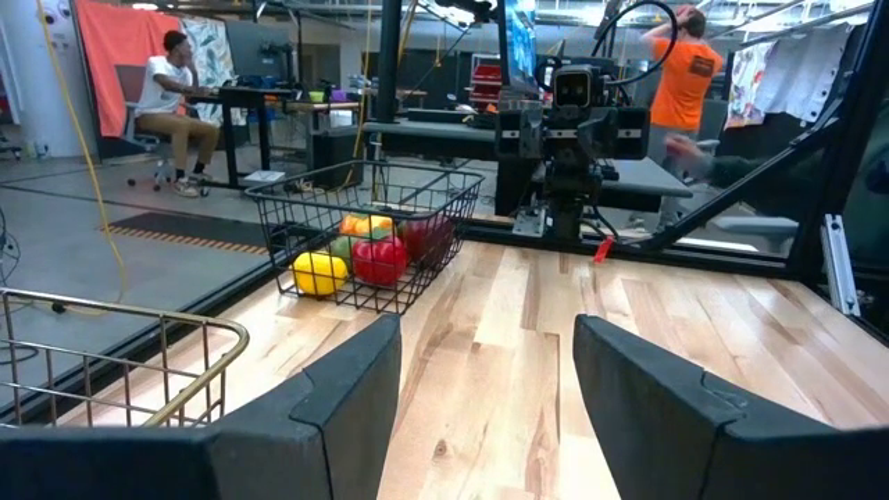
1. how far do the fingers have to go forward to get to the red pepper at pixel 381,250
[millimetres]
419 mm
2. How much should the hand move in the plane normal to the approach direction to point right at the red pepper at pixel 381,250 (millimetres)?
93 mm to the left / 127 mm down
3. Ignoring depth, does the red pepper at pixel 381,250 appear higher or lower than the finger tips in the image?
higher
